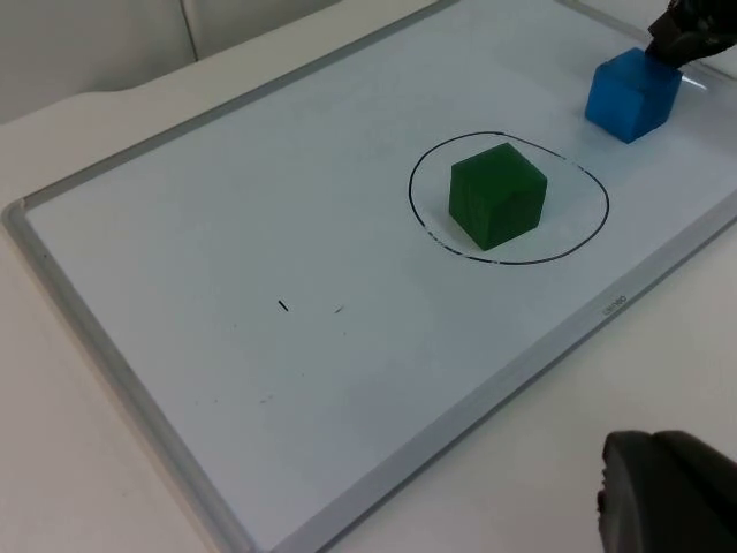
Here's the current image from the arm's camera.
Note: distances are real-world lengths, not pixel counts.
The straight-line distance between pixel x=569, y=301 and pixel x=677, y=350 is 7.5 cm.
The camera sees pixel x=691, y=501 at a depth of 9.3 cm.
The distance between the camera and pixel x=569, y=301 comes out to 49.4 cm.
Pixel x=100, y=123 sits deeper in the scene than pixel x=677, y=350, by 19.5 cm.
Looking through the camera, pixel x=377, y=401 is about 44.7 cm away.
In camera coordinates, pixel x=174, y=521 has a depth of 40.3 cm.
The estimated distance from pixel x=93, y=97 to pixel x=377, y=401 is 44.8 cm.
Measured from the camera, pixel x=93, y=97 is 69.2 cm away.
